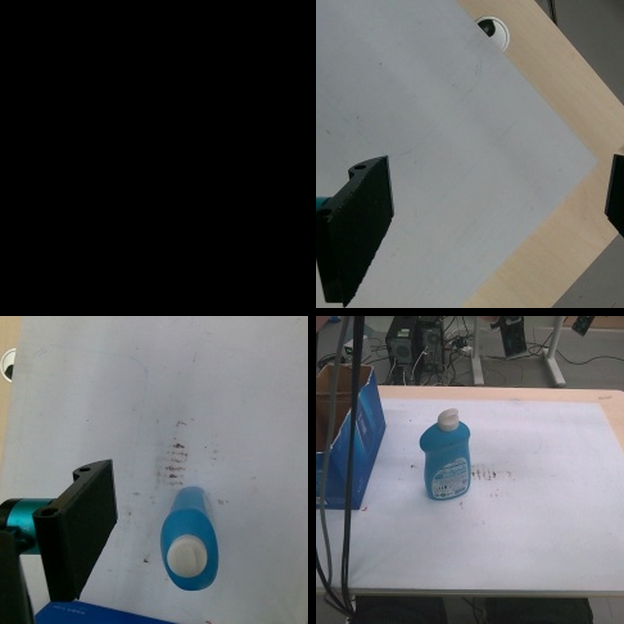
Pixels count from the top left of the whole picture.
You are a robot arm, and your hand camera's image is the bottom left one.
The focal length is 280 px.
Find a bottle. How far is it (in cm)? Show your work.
Pixel: (190, 538)
Edge pixels: (161, 538), (216, 538)
Apparent size = 216 - 161 = 55 px
Real size: about 4.9 cm
Distance from the camera = focal length * real size / apparent size = 280 * 4.9 / 55 = 24.9 cm
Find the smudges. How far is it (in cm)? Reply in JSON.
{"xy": [177, 461], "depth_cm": 41.6}
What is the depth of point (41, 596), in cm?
43.4
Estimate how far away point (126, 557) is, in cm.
42.6
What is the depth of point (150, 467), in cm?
41.8
